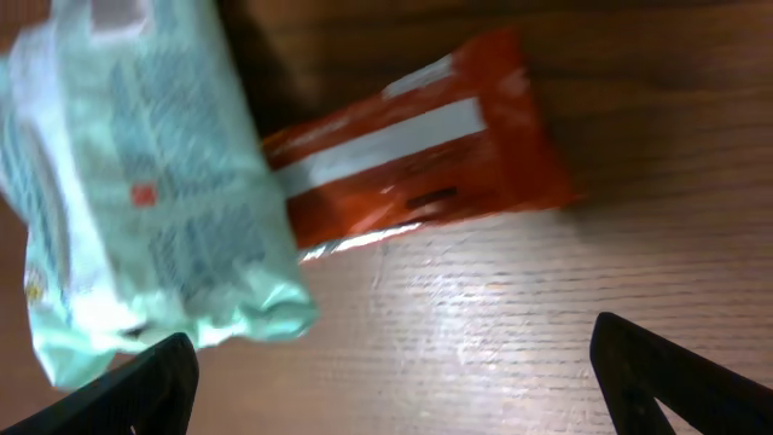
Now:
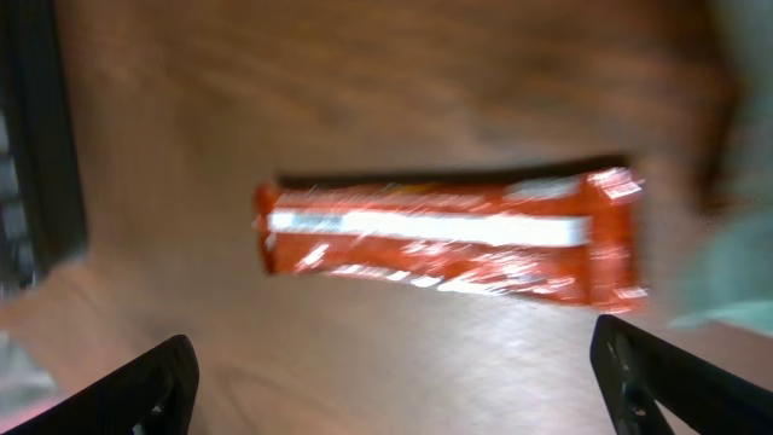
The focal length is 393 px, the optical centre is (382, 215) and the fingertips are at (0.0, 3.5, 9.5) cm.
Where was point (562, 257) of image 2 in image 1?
[469, 154]
